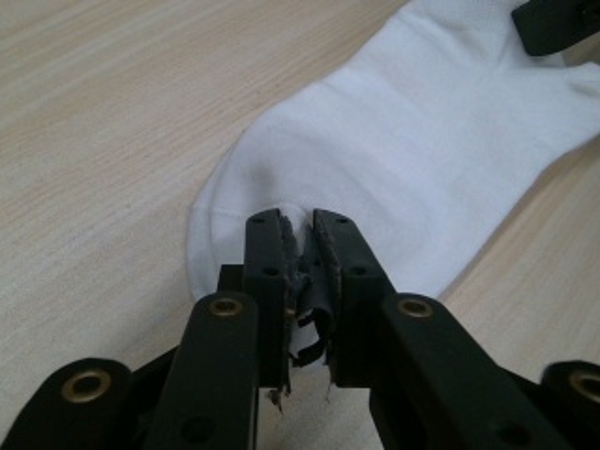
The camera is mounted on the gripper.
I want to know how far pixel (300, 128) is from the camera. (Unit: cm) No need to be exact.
13 centimetres
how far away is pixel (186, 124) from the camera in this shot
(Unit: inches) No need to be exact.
6 inches
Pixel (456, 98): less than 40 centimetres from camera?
yes
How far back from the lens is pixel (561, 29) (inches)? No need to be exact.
7 inches
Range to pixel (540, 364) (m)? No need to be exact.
0.13 metres
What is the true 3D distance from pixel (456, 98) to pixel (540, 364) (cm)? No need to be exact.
10 centimetres
